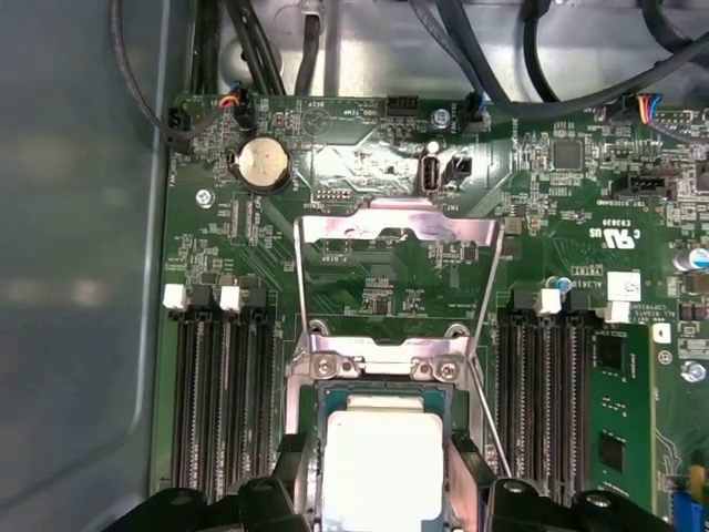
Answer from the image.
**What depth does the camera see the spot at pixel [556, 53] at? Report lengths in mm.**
195 mm

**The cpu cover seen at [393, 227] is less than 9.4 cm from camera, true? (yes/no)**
no

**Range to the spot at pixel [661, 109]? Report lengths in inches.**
7.1 in

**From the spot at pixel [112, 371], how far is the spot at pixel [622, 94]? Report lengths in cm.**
21.5 cm

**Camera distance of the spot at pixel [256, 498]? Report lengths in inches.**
3.9 in

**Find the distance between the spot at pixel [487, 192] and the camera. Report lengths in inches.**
7.0 in

